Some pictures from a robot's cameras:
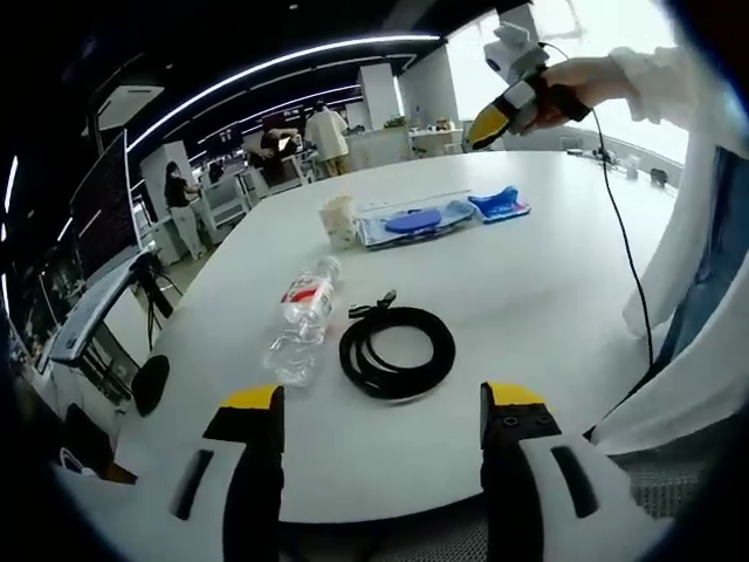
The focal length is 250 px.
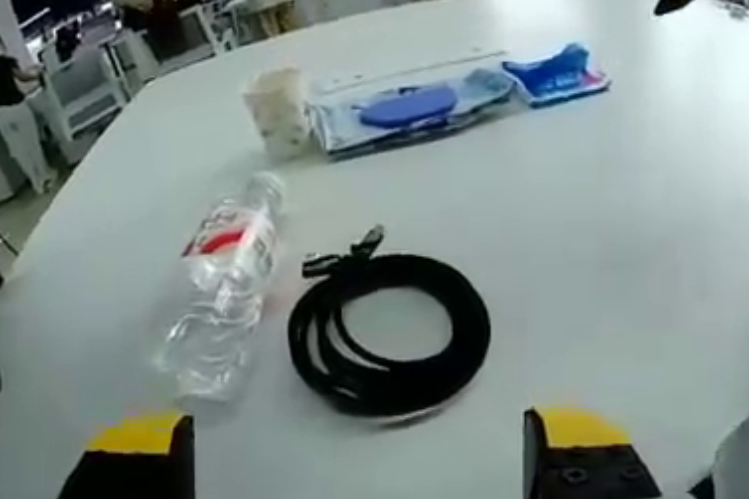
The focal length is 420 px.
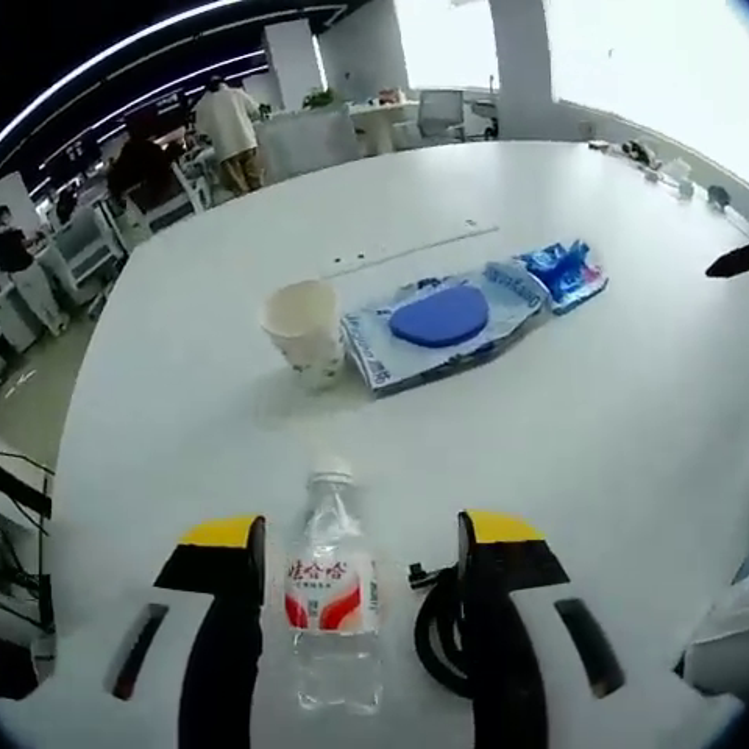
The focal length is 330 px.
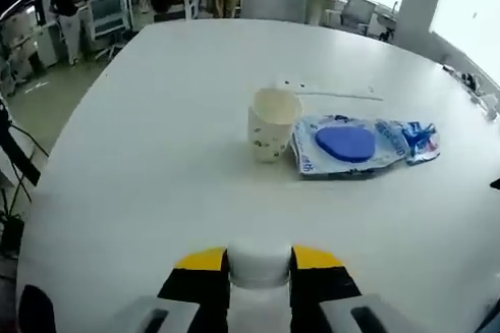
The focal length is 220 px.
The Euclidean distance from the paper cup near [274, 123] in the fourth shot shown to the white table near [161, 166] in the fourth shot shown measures 163 millimeters.
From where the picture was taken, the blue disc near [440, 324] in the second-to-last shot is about 315 millimeters away.
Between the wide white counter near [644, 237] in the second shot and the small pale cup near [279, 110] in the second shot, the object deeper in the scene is the small pale cup.
